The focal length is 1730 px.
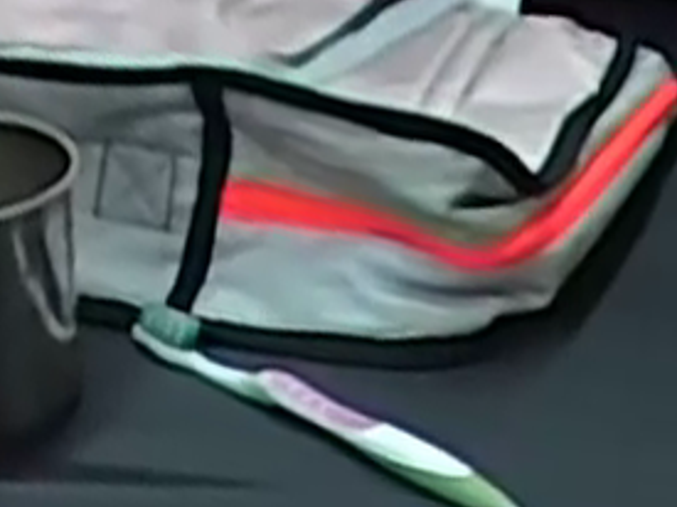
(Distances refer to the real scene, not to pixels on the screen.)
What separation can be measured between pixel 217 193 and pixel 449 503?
175mm

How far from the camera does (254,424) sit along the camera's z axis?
629 mm

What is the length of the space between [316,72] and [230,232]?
259mm

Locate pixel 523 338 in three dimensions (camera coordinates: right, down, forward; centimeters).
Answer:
(7.4, 3.4, 69.2)

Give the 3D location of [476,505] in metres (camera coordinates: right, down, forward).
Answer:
(0.046, 0.084, 0.576)

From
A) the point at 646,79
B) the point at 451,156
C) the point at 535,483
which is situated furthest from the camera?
the point at 646,79

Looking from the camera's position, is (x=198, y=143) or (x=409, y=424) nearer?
(x=409, y=424)

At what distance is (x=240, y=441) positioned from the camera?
2.039 feet

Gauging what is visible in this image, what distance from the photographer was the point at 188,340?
66.2 centimetres

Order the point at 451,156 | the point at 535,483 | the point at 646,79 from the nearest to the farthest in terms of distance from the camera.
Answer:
the point at 535,483 → the point at 451,156 → the point at 646,79

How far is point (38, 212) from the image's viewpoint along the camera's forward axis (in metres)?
0.608

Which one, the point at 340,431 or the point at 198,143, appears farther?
the point at 198,143

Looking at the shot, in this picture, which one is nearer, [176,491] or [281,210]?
[176,491]

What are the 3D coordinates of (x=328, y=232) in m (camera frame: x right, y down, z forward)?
(-0.004, -0.008, 0.697)

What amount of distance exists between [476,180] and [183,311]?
5.00 inches

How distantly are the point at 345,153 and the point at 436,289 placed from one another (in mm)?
63

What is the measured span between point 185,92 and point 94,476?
17.1cm

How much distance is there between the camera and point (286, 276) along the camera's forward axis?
69.0cm

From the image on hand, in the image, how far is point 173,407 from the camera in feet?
2.122

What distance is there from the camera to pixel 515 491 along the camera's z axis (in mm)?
572

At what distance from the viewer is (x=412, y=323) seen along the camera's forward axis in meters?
0.670

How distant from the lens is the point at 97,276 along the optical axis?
0.709m

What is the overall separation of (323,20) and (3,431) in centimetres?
42.9
